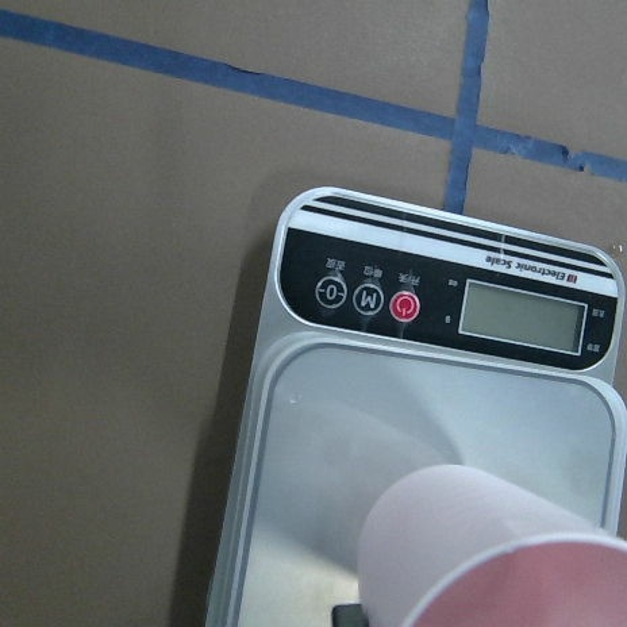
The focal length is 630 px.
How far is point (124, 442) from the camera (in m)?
0.229
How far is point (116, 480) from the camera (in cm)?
22.8
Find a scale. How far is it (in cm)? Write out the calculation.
Pixel: (430, 337)
Edges: (245, 402), (623, 471)
Apparent size = sqrt((623 - 245)**2 + (471 - 402)**2) = 384 px
Real size ~ 14.8 cm
Depth = focal length * real size / apparent size = 630 * 14.8 / 384 = 24.3 cm
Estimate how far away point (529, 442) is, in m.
0.234
